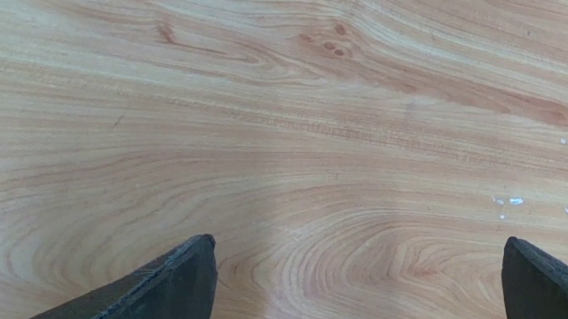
pixel x=455, y=240/pixel x=124, y=171 closer to camera: pixel x=124, y=171
estimated depth of pixel x=377, y=193: 0.246 meters
pixel x=548, y=88-pixel x=362, y=282 closer to camera: pixel x=362, y=282
range to pixel x=491, y=246: 0.263 meters
direct distance pixel x=548, y=88–pixel x=455, y=240: 0.115 meters
